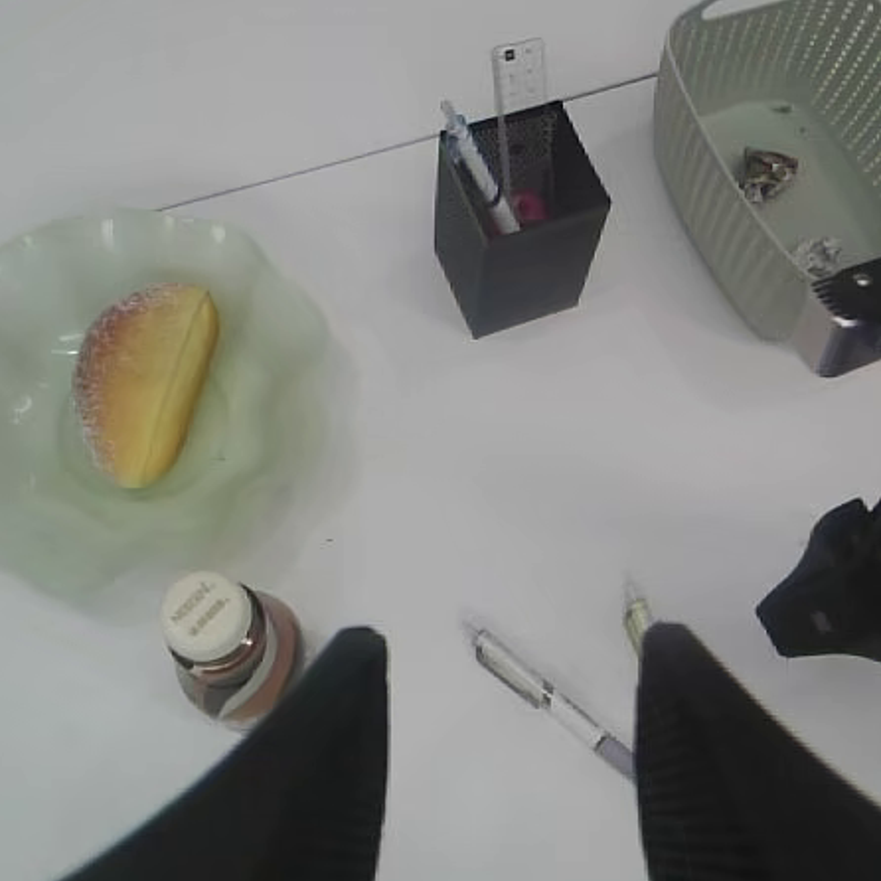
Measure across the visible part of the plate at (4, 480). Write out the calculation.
True size ≈ 19.7 cm
Opposite edges: (73, 219), (155, 561)
Size in the image = sqrt((155 - 73)^2 + (561 - 219)^2) = 352 px
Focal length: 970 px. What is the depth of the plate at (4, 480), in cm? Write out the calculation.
Distance from the camera = focal length * true size / size in the image = 970 * 19.7 / 352 = 54.3 cm
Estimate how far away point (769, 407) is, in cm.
59.5
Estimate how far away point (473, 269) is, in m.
0.539
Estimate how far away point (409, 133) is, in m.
0.651
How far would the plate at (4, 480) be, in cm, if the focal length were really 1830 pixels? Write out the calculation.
Distance from the camera = focal length * true size / size in the image = 1830 * 19.7 / 352 = 102.4 cm
